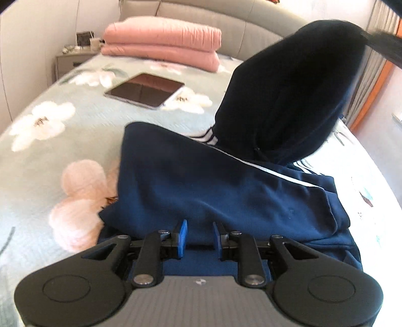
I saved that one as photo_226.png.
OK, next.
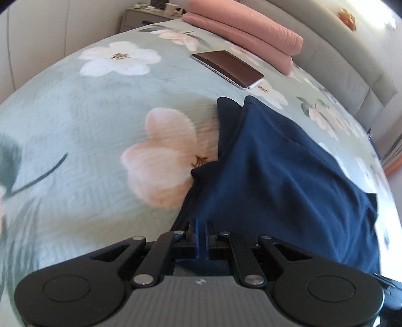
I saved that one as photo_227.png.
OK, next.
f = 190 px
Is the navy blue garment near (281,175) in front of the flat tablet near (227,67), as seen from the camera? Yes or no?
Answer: Yes.
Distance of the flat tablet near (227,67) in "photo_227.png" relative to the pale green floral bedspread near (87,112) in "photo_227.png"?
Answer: 40.5 centimeters.
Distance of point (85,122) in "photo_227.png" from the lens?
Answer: 22.3 centimeters.
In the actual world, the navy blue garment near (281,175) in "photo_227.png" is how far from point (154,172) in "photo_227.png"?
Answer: 16.4 centimeters.
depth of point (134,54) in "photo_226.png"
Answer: 73.9 centimeters.
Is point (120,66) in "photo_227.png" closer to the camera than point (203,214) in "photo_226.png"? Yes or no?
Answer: No.
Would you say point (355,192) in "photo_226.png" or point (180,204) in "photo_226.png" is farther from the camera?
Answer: Point (355,192) in "photo_226.png".
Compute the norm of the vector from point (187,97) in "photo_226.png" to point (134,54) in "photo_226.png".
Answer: 44.3 centimeters.
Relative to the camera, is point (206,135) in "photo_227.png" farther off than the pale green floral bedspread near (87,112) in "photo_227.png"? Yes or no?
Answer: Yes.
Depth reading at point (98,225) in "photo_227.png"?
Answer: 16.3 centimeters.
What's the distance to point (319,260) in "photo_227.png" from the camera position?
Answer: 6.1 centimeters.
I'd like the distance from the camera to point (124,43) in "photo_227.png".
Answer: 39.0 centimeters.
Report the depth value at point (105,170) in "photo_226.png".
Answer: 28.4 centimeters.
